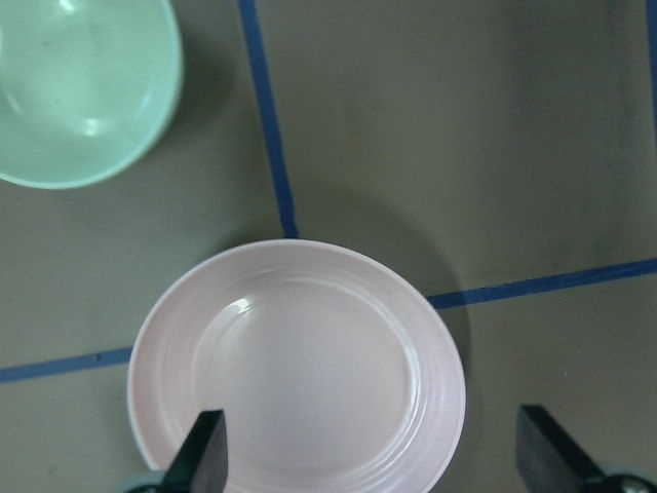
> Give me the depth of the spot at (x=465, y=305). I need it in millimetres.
About 318 mm
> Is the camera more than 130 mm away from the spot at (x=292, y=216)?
Yes
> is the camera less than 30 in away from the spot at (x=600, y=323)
Yes
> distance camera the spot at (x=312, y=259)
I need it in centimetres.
About 28.3 cm
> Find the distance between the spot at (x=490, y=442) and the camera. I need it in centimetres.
About 33.5 cm
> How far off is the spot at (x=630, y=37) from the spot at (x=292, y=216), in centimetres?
About 23.8 cm
